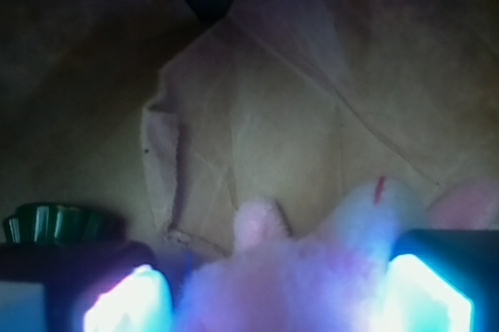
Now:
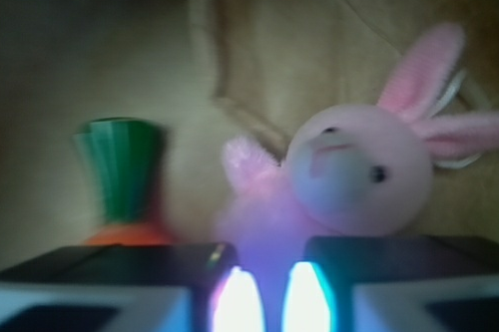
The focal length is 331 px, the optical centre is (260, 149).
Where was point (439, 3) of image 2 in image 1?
[461, 112]
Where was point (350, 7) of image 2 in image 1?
[353, 113]
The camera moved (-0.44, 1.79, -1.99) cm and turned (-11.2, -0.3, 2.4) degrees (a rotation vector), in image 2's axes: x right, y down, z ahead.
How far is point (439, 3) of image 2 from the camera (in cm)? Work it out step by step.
In image 1: (461, 112)
Lens distortion: too large to triangulate
Depth ≈ 9.8 cm
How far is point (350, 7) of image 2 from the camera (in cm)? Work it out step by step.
In image 1: (353, 113)
Lens distortion: small
Without the rotation = (353, 113) rotated by (11.2, 0.3, -2.4) degrees = (356, 41)
Parallax in y = 41 - 7 = 34 px
Pixels from centre = 41 - 149 = -108 px
Depth = (focal length * move down - pixels from centre * move ahead) / parallax = (331 * 1.79 - (-108) * (-1.99)) / 34 = (592.49 - 214.92) / 34 = 377.57 / 34 = 11.1 cm
